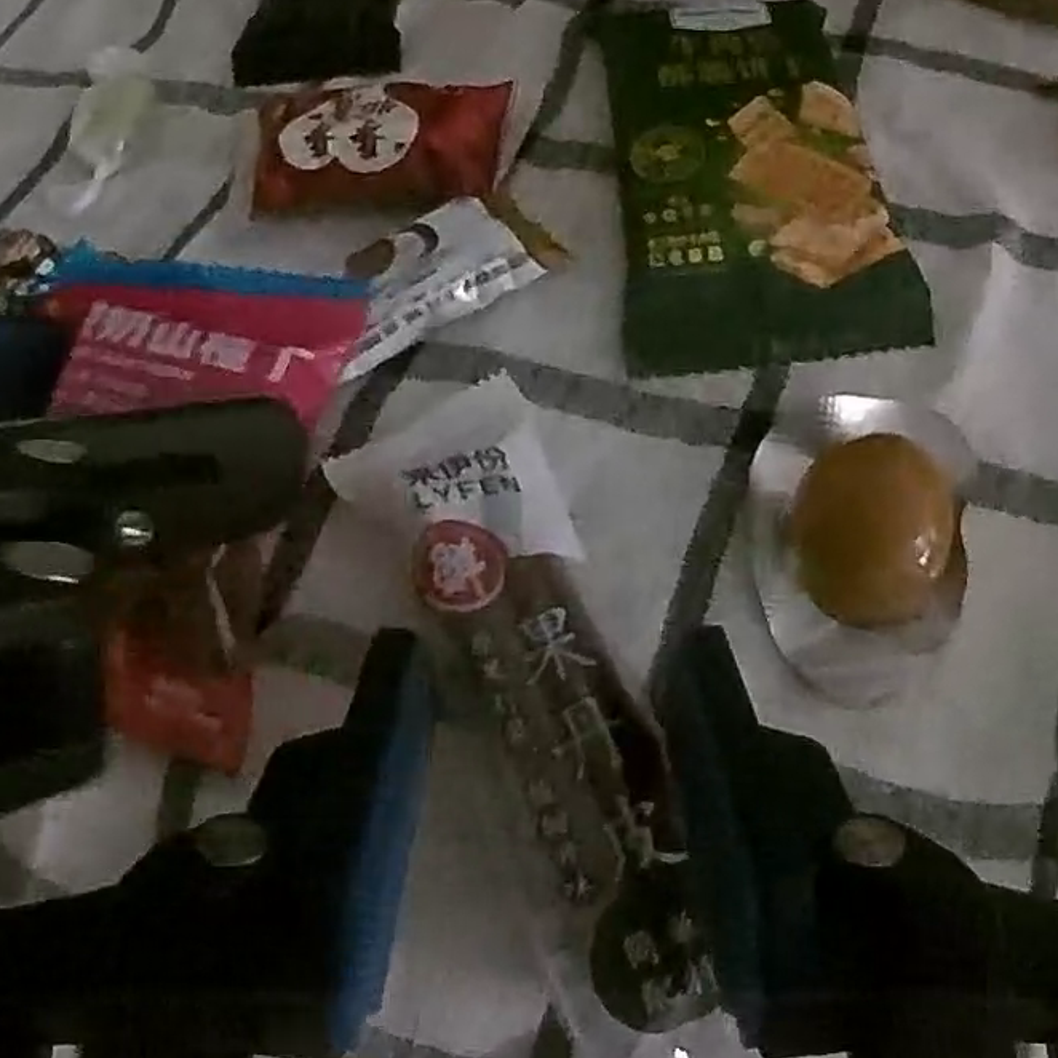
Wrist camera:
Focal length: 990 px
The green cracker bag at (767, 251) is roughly 2 inches across.
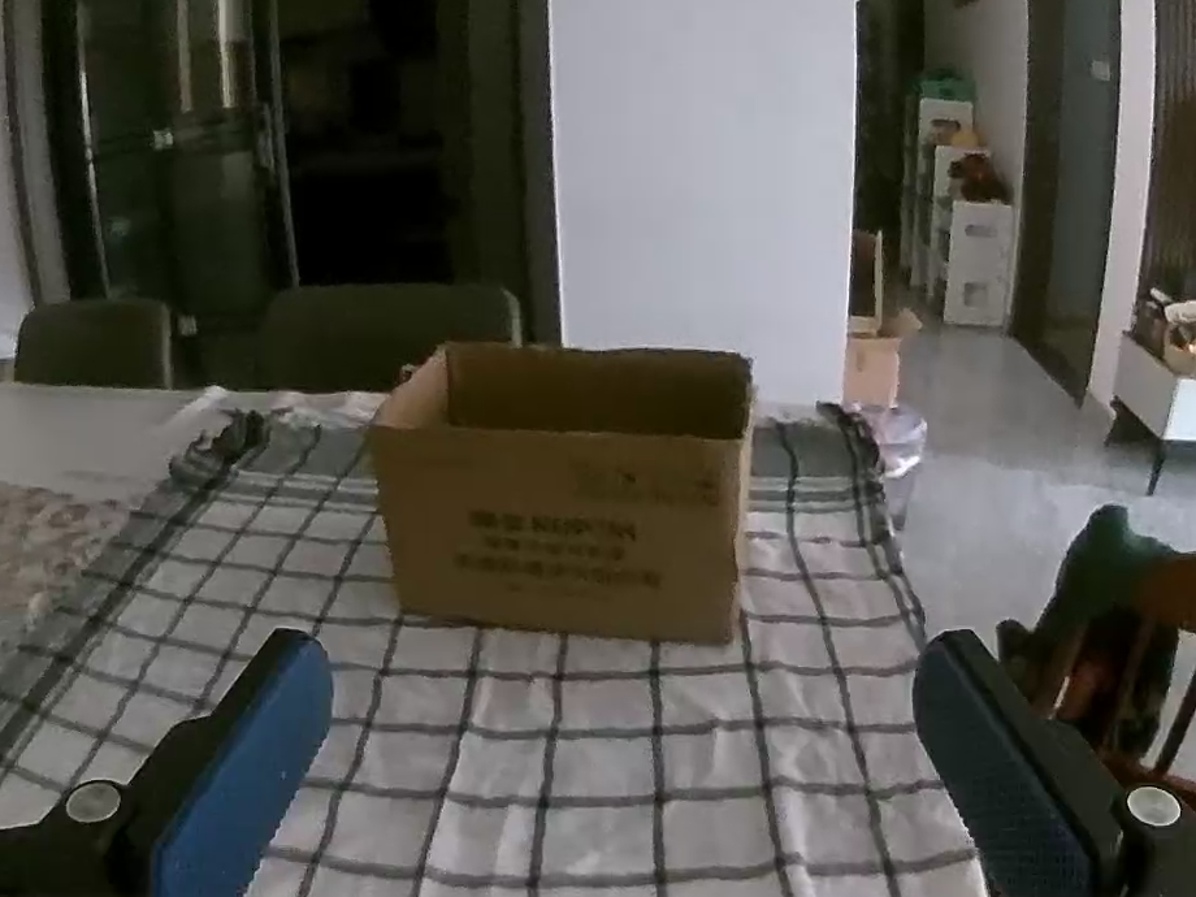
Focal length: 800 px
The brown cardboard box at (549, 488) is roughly 9 inches across.
